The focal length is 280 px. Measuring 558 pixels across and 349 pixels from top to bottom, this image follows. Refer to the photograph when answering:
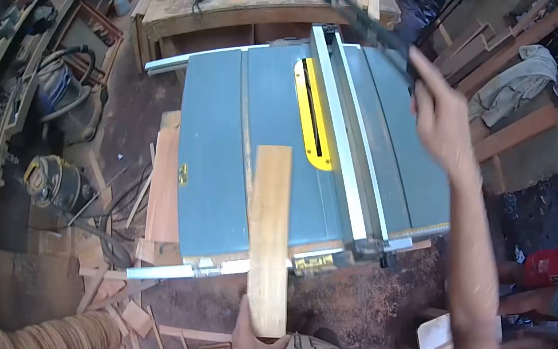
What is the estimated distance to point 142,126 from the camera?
1.559 meters

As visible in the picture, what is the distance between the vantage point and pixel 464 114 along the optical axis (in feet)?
0.883

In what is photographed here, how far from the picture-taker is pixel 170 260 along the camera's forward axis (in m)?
0.805

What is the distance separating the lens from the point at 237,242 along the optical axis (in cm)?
55.6

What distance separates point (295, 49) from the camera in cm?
73.9

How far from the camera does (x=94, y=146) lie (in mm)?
1580

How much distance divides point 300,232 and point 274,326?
0.203 m

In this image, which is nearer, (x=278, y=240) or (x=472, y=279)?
(x=472, y=279)

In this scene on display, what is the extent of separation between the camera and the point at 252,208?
559 millimetres

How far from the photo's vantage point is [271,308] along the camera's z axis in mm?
478

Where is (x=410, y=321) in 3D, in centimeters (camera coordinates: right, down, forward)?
(72.4, 82.5, 125.1)

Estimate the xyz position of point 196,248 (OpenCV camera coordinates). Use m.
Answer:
(-0.181, 0.154, 0.555)

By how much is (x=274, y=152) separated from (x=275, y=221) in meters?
0.151

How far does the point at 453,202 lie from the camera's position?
292 millimetres

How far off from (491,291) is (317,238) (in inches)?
14.23

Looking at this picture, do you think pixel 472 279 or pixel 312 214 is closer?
pixel 472 279

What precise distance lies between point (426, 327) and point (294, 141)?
908 mm

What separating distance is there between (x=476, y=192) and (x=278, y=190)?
0.381 m

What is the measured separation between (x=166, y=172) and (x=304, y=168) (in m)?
0.495

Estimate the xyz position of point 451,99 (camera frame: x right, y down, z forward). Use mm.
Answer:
(195, -92, 263)
